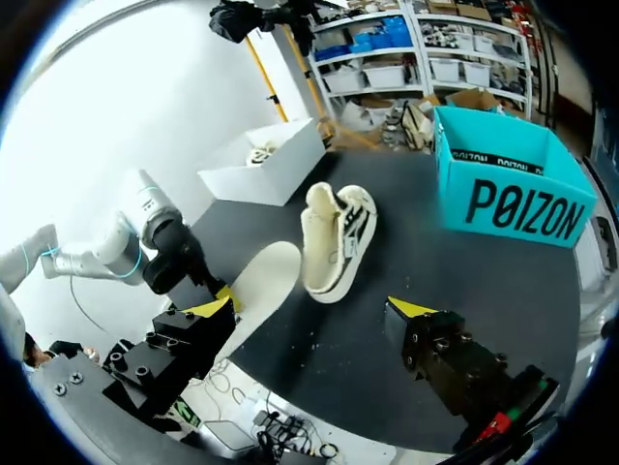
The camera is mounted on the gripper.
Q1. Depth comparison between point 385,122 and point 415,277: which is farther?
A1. Point 385,122.

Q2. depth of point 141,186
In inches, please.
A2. 11.4 inches.

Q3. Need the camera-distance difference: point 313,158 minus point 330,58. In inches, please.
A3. -40.2 inches.

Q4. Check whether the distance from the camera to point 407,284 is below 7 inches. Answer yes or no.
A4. No.

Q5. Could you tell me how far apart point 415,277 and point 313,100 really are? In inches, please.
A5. 95.9 inches.

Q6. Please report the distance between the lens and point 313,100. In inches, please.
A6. 82.9 inches.

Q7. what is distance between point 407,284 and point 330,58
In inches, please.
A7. 94.7 inches.

